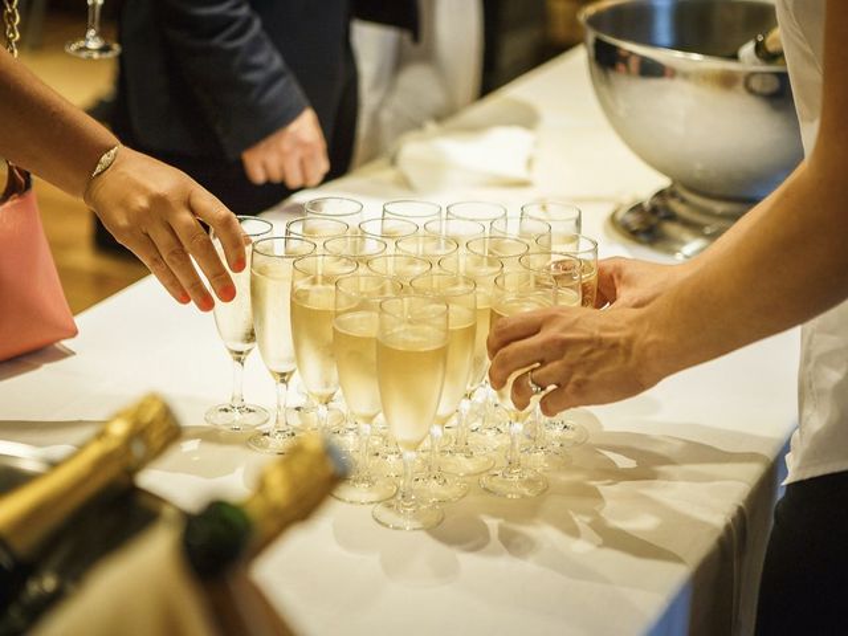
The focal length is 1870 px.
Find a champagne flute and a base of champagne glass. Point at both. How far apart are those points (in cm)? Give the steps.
Champagne flute: at (410, 394), depth ≈ 156.5 cm
Base of champagne glass: at (407, 516), depth ≈ 163.0 cm
Gap in the image plane ≈ 10.9 cm
Depth gap = 163.0 − 156.5 = 6.5 cm
Distance = √(gap in the image plane² + depth gap²) = √(10.9² + 6.5²) = 12.7 cm
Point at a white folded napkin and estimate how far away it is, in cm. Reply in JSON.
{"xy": [467, 158], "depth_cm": 260.7}
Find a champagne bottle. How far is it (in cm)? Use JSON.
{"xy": [263, 508], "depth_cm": 113.4}
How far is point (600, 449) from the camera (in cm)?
178.8
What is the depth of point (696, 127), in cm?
228.8
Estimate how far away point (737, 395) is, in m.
1.933
